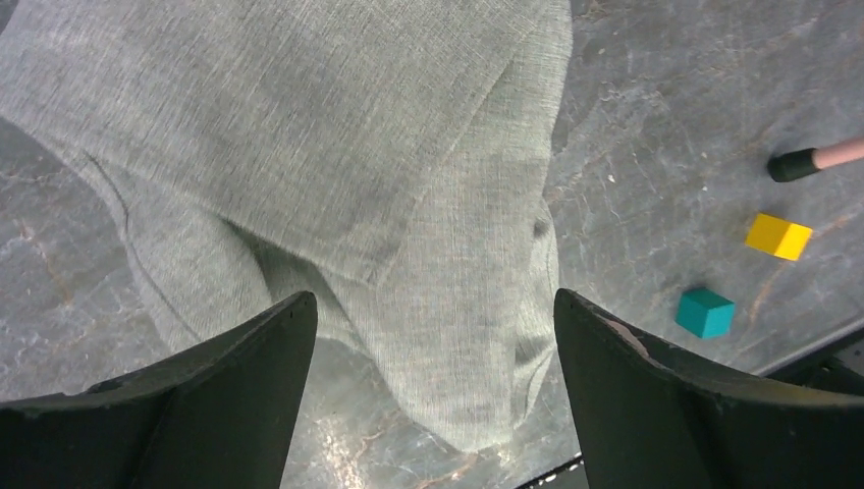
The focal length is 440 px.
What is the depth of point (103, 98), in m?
0.159
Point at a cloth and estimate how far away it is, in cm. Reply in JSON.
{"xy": [304, 140], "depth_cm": 18.3}
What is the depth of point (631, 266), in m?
0.302
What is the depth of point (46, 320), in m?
0.200
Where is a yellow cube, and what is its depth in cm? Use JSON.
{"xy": [778, 236], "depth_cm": 30.9}
